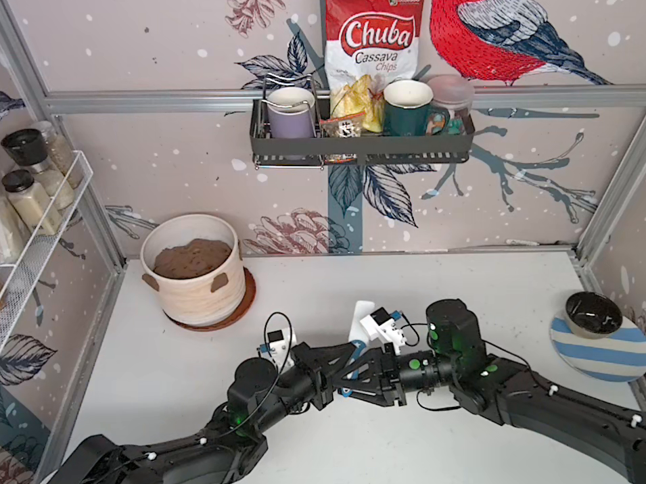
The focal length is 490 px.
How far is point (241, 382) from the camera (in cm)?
65.2
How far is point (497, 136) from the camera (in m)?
1.07
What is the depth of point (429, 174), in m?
1.15
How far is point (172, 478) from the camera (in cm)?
52.0
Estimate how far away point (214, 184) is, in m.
1.14
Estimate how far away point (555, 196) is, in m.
1.20
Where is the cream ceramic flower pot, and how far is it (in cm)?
(193, 264), 106.8 cm
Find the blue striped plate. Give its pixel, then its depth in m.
(626, 353), 1.037 m
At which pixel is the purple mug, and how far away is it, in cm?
(291, 111), 81.8 cm
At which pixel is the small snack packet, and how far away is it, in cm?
(341, 127), 86.0 cm
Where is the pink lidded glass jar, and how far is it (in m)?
(452, 92), 0.862 m
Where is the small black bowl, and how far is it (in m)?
(590, 314), 1.086 m
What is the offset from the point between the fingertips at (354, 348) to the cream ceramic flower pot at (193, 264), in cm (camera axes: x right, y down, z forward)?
-33.4, -15.4, 26.1
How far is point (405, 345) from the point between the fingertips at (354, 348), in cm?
9.0
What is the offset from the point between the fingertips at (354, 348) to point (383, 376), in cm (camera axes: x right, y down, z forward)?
3.6, 2.9, -10.1
